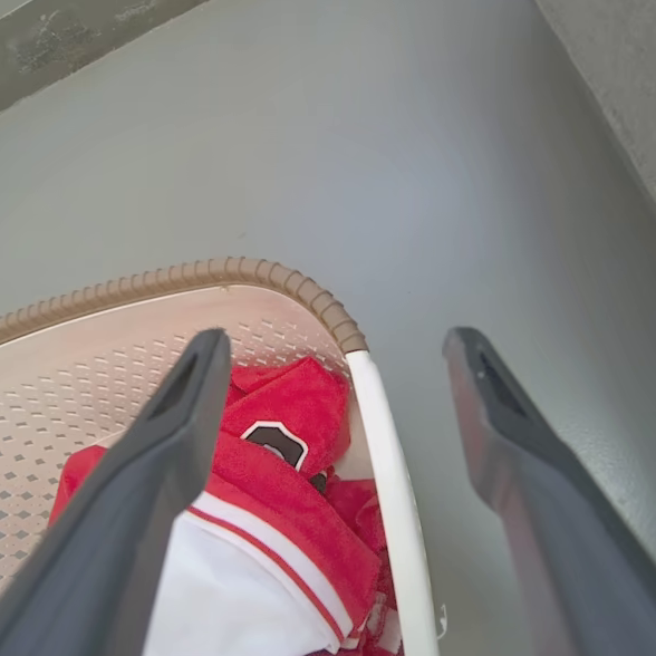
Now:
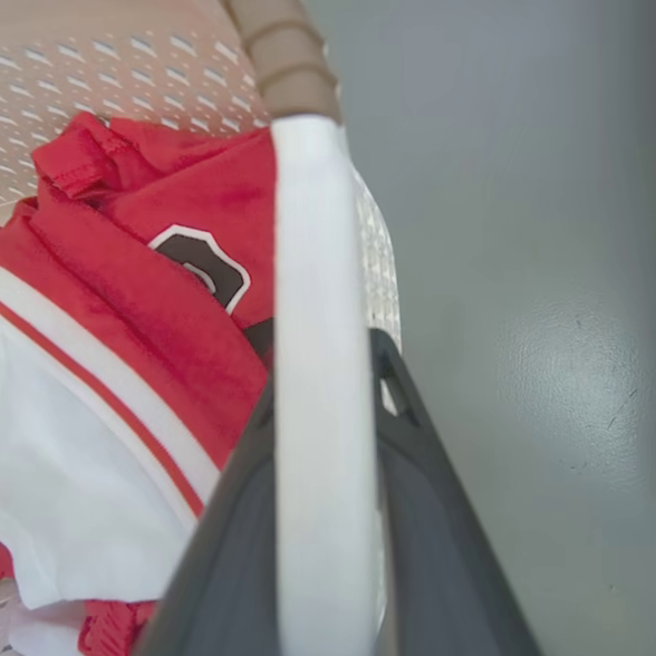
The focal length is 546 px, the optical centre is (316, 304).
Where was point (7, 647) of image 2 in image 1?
out of view
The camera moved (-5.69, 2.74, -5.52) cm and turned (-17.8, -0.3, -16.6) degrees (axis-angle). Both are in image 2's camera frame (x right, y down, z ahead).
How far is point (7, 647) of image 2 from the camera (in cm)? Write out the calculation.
Same point in image 1: out of view, so can't triangulate
Depth ≈ 19.3 cm
